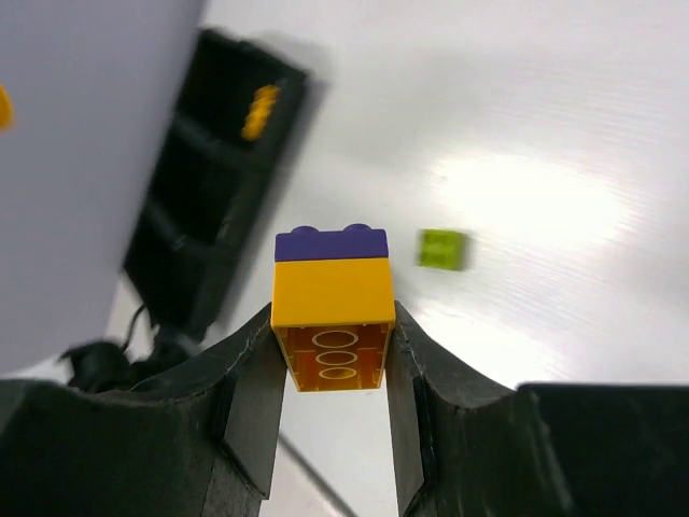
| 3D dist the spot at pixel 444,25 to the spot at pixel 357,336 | 356 mm |
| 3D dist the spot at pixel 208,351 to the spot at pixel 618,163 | 291 mm |
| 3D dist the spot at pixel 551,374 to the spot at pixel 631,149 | 160 mm |
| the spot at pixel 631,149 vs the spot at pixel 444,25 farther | the spot at pixel 444,25 |
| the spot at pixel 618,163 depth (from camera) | 279 mm |
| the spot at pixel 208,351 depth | 95 mm |
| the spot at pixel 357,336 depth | 124 mm |
